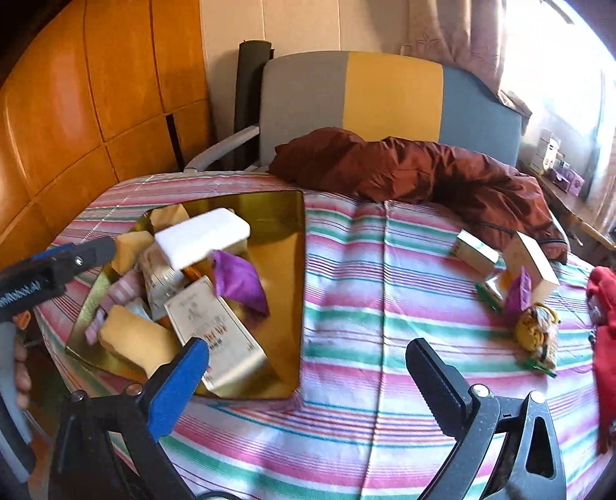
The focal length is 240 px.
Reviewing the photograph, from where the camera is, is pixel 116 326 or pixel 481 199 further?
pixel 481 199

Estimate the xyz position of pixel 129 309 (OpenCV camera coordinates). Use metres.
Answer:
(-0.192, 0.042, 0.203)

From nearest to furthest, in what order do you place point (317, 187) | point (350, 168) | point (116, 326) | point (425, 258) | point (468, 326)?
point (116, 326) → point (468, 326) → point (425, 258) → point (350, 168) → point (317, 187)

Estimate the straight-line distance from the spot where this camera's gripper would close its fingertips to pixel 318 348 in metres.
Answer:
0.100

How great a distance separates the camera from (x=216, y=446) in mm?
151

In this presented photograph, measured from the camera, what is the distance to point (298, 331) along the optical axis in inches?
9.11

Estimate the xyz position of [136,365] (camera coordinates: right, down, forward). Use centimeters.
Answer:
(-14.4, 8.0, 14.9)

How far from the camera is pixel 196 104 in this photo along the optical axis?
39.57 inches

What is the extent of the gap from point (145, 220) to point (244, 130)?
75.1 centimetres

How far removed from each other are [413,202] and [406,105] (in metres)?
0.588

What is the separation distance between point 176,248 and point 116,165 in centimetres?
96.3

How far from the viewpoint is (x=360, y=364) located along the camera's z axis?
20.3cm

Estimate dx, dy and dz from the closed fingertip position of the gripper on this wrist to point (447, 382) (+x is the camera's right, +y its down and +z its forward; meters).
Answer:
(0.050, 0.005, -0.061)

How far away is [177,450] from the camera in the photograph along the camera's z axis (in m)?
0.142

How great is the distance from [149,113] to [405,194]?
46.28 inches

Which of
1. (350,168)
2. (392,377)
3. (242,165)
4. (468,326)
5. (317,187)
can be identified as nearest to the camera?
(392,377)

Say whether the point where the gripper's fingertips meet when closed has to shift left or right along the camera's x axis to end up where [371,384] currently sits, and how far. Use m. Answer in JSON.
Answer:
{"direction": "right", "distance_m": 0.057}

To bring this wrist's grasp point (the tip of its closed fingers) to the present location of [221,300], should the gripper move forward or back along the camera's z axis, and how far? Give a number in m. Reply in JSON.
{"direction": "forward", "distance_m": 0.060}

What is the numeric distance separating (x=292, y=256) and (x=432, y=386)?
0.248 metres

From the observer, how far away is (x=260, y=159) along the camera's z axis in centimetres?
100.4

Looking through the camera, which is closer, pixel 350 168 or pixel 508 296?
pixel 508 296

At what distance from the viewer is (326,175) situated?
0.367 meters

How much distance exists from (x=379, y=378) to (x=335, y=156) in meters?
0.324

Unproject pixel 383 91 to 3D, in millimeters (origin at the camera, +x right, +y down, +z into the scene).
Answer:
(287, -668, 666)

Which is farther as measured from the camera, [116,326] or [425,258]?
[425,258]

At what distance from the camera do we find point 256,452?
152 millimetres

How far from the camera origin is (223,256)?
22.2 cm
